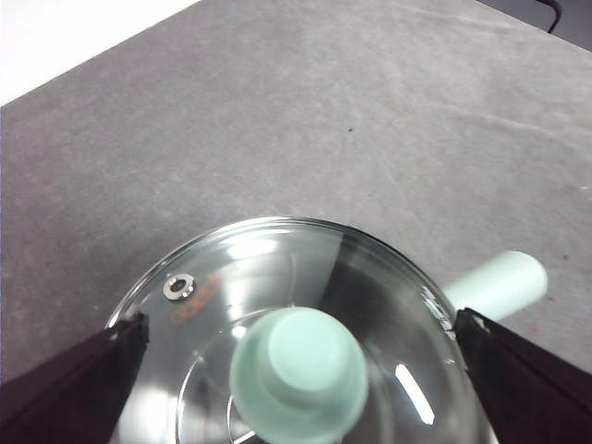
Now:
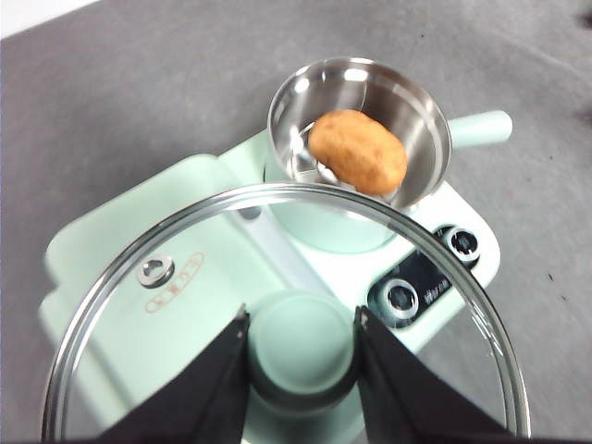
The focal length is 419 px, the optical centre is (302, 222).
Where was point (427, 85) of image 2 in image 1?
[375, 194]
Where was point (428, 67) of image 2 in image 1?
[369, 168]
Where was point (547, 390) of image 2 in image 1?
out of view
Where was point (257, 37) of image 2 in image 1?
[125, 180]
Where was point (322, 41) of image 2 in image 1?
[220, 165]
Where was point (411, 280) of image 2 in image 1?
out of view
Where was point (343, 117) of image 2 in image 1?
hidden
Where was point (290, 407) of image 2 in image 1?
moved
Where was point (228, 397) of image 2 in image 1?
on the gripper
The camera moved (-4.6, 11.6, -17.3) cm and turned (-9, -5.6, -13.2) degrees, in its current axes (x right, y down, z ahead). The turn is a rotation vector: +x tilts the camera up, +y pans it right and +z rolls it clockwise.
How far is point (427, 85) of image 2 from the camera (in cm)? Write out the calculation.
Match in image 1: (375, 194)
Lens distortion: small
Corrected for the turn = (375, 194) rotated by (9, 5.6, 13.2) degrees = (432, 149)
Shift in y = 149 − 85 = 64 px
Pixels from centre = 149 − 222 = -73 px
Depth = (focal length × move down − pixels from centre × move ahead) ÷ shift = (419 × 11.6 − (-73) × (-17.3)) ÷ 64 = (4860.4 − 1262.9) ÷ 64 = 3597.5 ÷ 64 = 56.2 cm
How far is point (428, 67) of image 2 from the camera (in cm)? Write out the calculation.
Match in image 1: (369, 168)
Lens distortion: small
Corrected for the turn = (369, 168) rotated by (9, 5.6, 13.2) degrees = (433, 120)
Shift in y = 120 − 67 = 53 px
Pixels from centre = 120 − 222 = -102 px
Depth = (focal length × move down − pixels from centre × move ahead) ÷ shift = (419 × 11.6 − (-102) × (-17.3)) ÷ 53 = (4860.4 − 1764.6) ÷ 53 = 3095.8 ÷ 53 = 58.4 cm
